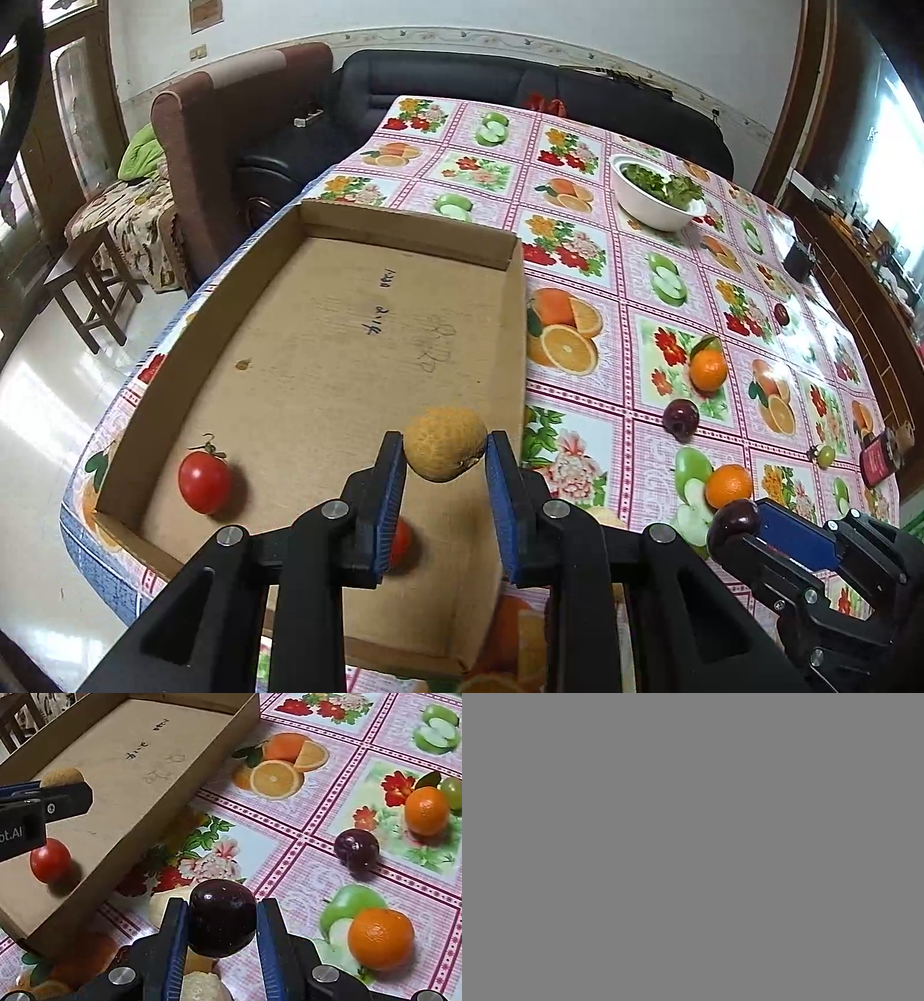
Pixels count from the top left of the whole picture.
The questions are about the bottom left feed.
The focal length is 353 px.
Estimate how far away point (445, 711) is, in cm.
30.6
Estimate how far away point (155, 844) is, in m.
0.263
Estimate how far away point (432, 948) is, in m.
0.166
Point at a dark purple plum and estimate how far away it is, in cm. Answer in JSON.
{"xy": [223, 917], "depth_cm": 11.1}
